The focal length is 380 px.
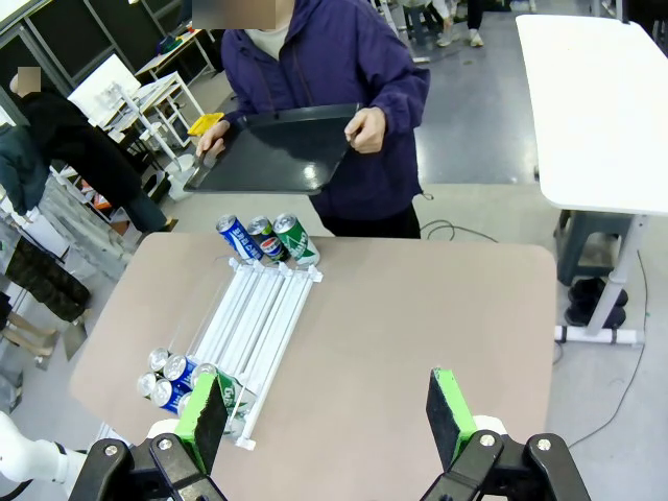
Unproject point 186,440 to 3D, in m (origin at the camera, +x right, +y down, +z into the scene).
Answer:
(-0.051, 0.061, 0.113)

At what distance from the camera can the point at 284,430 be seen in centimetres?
62.2

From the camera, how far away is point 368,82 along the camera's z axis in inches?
29.23

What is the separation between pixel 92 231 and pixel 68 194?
0.959 feet

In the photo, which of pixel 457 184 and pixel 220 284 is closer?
pixel 220 284

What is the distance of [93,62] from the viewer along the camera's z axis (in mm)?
3363

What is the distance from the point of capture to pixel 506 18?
3.081 meters

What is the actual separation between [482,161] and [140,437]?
6.911 feet

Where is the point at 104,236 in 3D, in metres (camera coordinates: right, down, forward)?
(-1.512, -0.164, 2.181)

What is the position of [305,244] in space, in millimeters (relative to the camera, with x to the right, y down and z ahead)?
(-60, -34, 766)

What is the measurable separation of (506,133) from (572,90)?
4.371 ft

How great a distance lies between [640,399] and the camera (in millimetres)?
1063

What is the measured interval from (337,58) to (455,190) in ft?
4.790

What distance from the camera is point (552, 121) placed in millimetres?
832

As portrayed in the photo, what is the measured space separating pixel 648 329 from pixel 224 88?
4.682m

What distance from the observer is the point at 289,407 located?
64.5cm

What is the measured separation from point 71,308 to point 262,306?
96.43 inches

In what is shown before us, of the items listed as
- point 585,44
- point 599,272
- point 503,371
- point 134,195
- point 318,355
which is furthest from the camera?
point 134,195

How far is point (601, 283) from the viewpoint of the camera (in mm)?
1301

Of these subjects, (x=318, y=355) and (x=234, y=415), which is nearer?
(x=234, y=415)

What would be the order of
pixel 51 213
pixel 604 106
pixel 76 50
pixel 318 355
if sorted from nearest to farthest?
pixel 318 355 < pixel 604 106 < pixel 51 213 < pixel 76 50

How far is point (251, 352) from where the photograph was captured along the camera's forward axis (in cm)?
73.8

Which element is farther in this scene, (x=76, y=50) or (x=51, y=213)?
(x=76, y=50)
